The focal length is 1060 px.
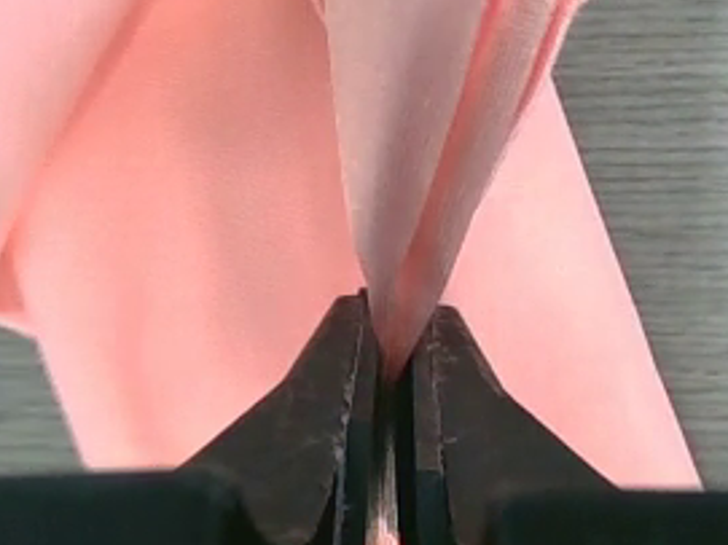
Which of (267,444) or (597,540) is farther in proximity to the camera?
(267,444)

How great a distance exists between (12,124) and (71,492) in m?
0.14

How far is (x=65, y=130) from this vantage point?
0.17m

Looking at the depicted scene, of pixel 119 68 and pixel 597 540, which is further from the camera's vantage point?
pixel 119 68

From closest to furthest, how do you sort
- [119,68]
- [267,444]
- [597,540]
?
[597,540] < [267,444] < [119,68]

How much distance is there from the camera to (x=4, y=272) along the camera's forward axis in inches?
6.94

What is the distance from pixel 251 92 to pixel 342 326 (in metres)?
0.05

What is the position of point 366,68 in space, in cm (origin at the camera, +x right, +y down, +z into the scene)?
(0.1, -2.9, 14.8)

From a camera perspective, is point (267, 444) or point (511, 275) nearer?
point (267, 444)

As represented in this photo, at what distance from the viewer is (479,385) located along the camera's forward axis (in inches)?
4.37

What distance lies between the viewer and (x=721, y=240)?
165mm

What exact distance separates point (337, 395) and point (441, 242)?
39 mm

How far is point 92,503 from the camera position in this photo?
0.04 m

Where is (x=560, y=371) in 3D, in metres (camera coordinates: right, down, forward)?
(0.032, 0.016, 0.173)

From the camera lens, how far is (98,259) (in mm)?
176

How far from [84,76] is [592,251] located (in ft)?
0.28

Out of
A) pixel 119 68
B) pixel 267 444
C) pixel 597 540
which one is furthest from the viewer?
pixel 119 68

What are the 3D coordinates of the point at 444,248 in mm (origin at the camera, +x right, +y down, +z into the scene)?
(11, -3, 141)

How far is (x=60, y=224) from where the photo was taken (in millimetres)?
174

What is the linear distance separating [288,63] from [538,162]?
42 millimetres

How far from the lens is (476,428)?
0.322 feet

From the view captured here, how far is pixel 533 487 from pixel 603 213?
0.295ft

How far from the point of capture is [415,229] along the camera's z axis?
0.466 feet
